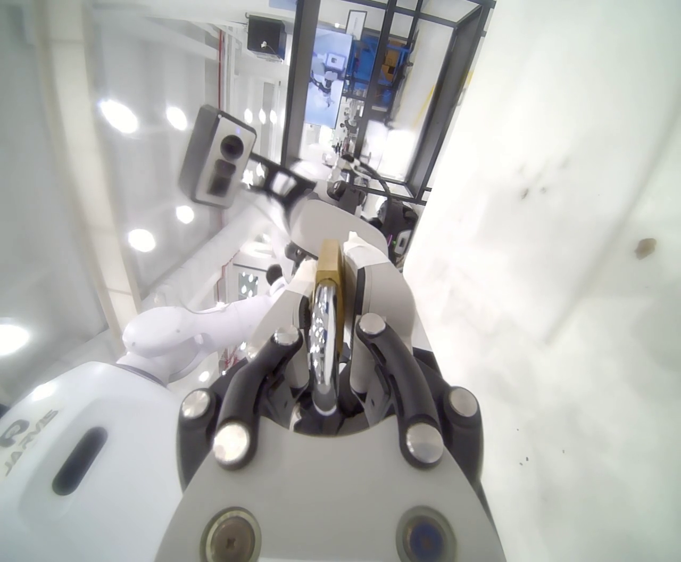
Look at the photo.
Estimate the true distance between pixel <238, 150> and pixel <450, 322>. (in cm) 33.8 cm
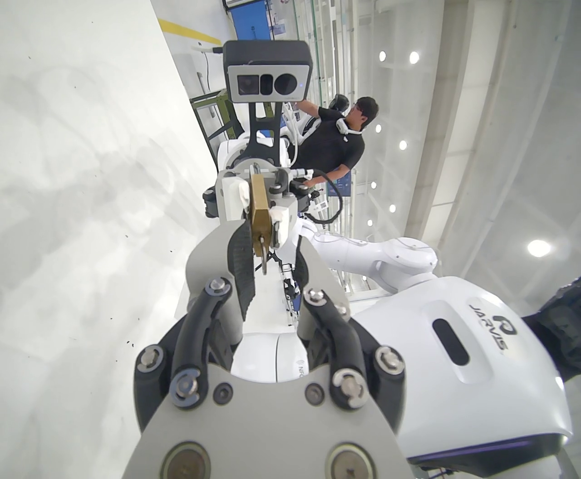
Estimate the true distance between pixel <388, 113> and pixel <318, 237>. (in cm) 531.2 cm
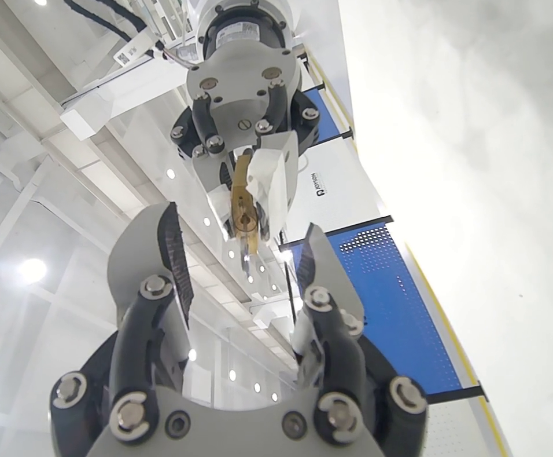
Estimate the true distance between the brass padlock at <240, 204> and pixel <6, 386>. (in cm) 316.2 cm
